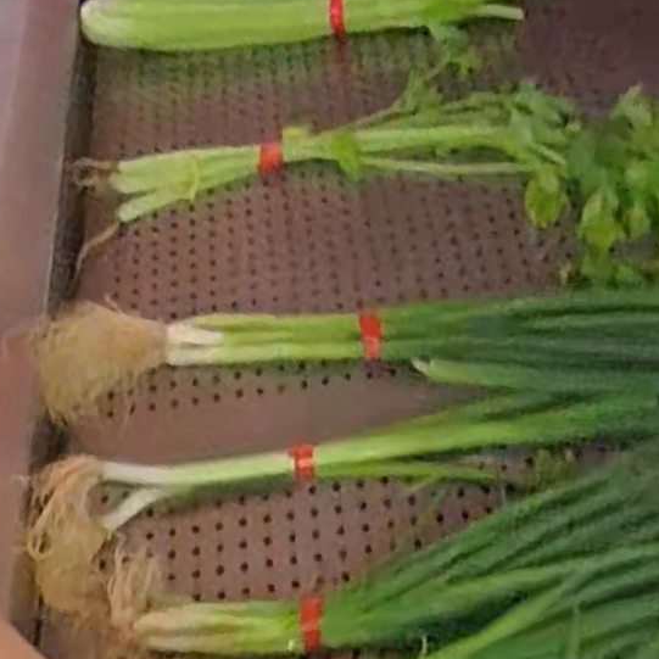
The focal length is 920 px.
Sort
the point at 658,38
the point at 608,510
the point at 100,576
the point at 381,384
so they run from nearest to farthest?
the point at 608,510 → the point at 100,576 → the point at 381,384 → the point at 658,38

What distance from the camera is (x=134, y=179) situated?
2.436 ft

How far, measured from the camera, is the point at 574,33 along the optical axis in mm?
792

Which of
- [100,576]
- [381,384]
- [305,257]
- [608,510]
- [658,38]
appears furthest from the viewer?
[658,38]

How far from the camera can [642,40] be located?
2.657 feet

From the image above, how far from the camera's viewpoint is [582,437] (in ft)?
1.864

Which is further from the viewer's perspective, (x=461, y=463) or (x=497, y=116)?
(x=497, y=116)

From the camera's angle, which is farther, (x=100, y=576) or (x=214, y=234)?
(x=214, y=234)

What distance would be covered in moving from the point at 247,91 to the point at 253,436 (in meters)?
0.341

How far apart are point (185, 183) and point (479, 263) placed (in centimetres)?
24.4

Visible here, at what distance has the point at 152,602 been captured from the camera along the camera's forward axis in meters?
0.531

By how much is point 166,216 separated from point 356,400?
22.9 centimetres

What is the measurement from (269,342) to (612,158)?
0.948 ft

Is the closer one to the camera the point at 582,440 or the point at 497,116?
the point at 582,440

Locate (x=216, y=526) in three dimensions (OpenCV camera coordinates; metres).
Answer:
(-0.073, 0.127, 0.581)

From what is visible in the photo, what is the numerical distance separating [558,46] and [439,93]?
12.0cm

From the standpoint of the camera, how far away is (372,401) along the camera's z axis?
2.053ft

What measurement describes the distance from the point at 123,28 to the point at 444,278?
0.392 meters

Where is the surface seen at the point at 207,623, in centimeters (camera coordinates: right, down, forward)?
(-7.0, 16.9, 51.8)

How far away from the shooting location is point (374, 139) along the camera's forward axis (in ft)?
2.399

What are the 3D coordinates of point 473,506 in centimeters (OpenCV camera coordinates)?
(8.9, 11.0, 56.6)

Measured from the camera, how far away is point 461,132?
72.2 centimetres

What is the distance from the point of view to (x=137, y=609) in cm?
52.3
